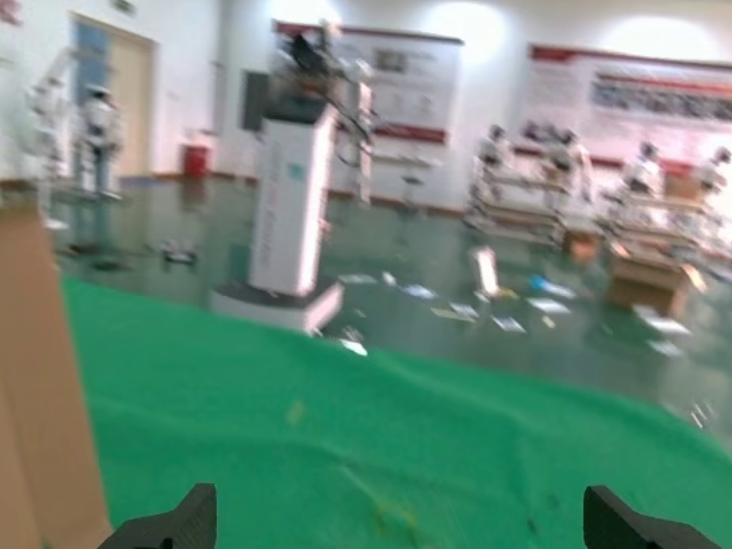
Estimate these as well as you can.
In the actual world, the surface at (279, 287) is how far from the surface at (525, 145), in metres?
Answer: 4.9 m
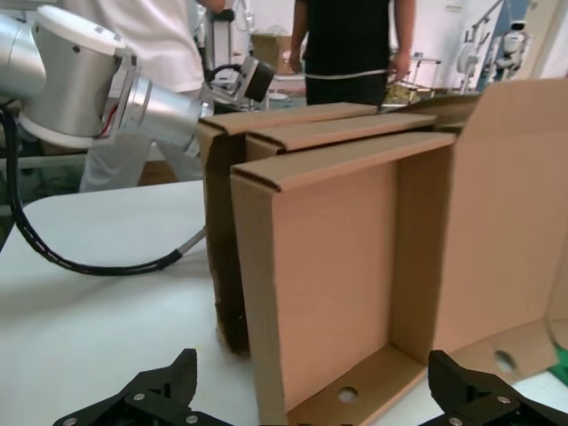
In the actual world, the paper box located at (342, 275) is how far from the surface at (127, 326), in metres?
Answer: 0.3 m
